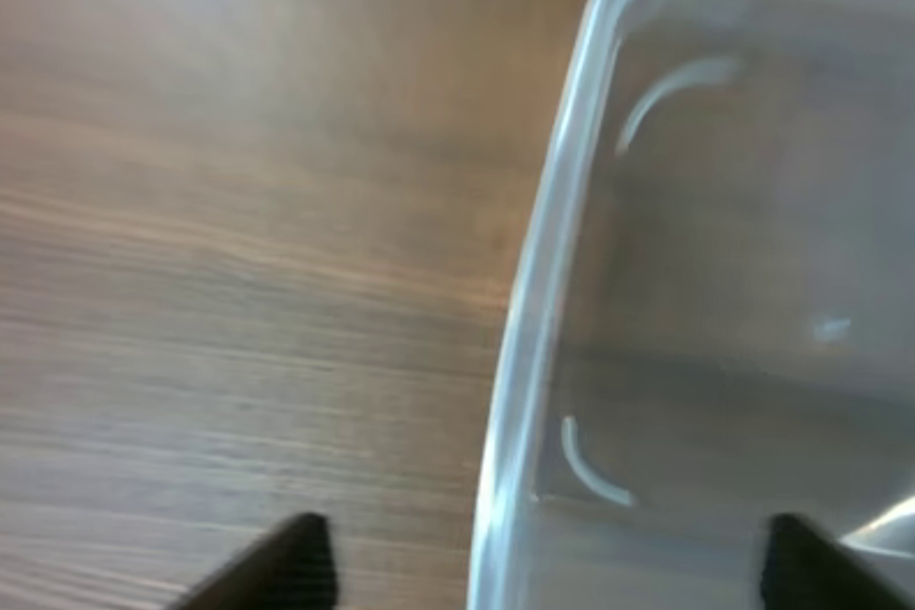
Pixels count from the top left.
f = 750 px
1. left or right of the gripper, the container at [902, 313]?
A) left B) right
B
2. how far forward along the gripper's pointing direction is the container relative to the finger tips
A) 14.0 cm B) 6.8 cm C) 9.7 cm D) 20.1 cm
A
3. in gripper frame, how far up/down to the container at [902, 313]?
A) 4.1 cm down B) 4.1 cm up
A
